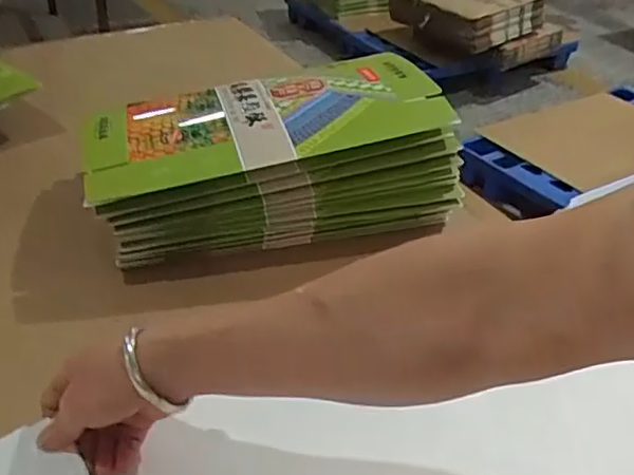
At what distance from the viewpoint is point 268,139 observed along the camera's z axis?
0.64 meters

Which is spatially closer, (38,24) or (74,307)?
(74,307)

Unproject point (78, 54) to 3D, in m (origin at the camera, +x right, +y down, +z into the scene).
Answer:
(-0.440, -0.338, 1.173)

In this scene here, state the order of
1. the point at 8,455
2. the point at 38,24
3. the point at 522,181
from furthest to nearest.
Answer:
the point at 38,24, the point at 522,181, the point at 8,455

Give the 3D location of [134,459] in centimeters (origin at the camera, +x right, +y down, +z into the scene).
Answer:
(-12.6, 15.4, 44.0)

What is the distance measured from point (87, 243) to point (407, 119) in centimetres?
35.5

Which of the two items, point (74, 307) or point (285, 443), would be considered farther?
point (74, 307)

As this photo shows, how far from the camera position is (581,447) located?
468 mm

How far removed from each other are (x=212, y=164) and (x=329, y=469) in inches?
11.92

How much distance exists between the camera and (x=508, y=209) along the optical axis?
2.13 meters

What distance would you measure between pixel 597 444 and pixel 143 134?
50.0cm

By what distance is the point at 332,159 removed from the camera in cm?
64.3

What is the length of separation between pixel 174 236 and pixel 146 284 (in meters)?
0.06

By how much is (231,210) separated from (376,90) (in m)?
0.21

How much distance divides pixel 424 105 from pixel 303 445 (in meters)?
0.37

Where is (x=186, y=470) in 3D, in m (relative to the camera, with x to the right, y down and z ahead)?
(-0.092, 0.163, 0.446)

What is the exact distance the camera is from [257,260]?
0.69 metres

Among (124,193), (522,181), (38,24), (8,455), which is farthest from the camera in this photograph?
(38,24)

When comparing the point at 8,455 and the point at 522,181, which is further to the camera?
the point at 522,181

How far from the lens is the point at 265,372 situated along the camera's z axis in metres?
0.35

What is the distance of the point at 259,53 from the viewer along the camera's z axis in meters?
1.15

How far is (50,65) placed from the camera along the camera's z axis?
1186mm

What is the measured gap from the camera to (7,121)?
85.0cm
